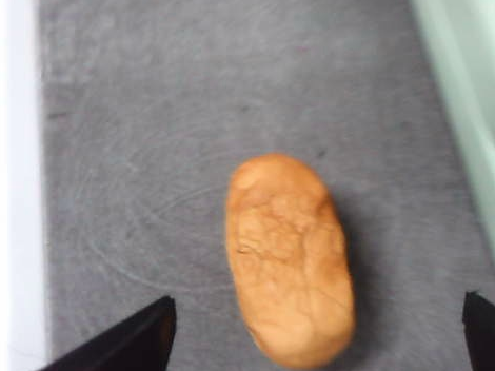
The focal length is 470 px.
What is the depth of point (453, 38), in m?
0.216
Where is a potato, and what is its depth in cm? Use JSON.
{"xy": [288, 259], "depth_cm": 19.3}
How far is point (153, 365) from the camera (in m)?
0.107
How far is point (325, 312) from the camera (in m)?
0.187
